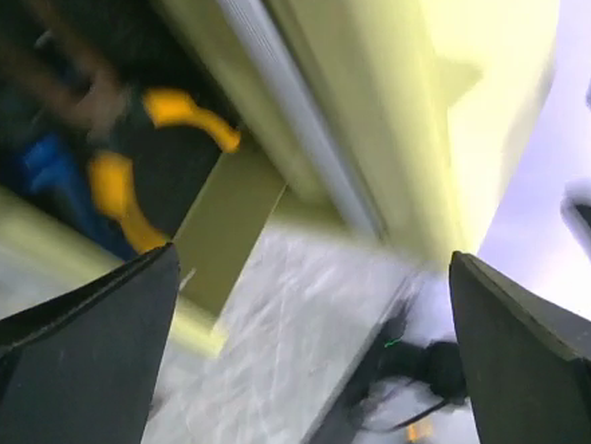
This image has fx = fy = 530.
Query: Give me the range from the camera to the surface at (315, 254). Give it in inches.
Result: 20 in, roughly.
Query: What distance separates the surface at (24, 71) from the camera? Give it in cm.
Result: 20 cm or so.
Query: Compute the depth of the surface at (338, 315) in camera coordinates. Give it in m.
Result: Somewhere near 0.60 m.
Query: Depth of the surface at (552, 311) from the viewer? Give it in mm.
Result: Looks like 96 mm.
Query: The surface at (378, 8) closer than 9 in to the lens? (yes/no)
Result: yes
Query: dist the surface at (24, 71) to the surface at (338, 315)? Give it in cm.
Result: Around 45 cm.
